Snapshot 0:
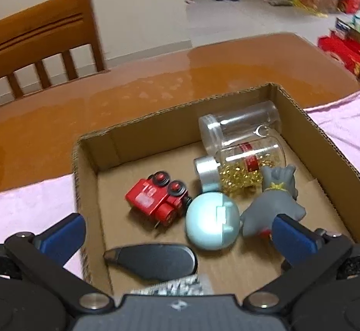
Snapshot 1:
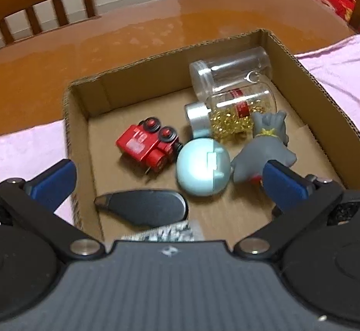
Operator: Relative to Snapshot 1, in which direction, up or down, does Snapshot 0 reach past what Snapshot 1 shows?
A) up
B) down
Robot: A) up
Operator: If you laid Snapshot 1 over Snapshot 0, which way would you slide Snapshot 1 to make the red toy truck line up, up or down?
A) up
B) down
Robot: B) down
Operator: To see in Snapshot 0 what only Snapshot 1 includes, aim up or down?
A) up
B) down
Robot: B) down
